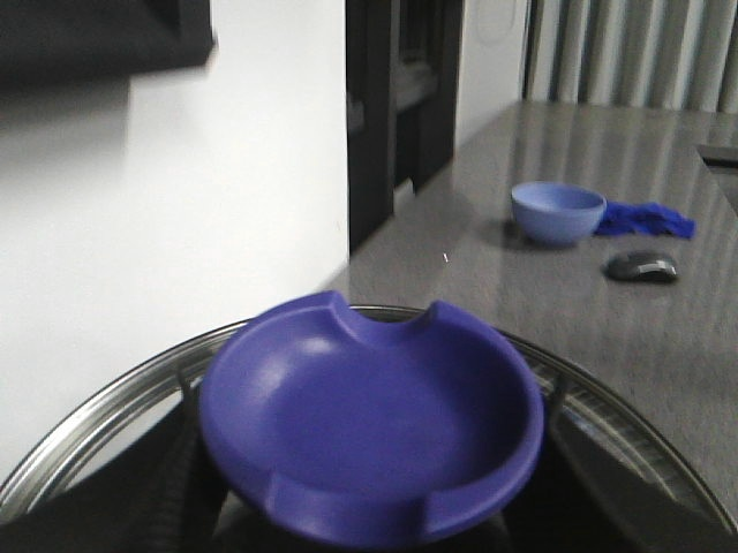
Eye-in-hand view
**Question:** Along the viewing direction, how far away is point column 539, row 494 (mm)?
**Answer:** Roughly 87 millimetres.

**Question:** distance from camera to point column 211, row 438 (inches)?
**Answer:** 3.2 inches.

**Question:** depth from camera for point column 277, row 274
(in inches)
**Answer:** I'd estimate 26.5 inches.

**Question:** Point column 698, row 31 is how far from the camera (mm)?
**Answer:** Approximately 2215 millimetres.

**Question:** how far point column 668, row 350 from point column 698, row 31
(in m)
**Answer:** Estimated: 2.057 metres.

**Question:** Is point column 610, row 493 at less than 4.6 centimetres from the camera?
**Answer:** no

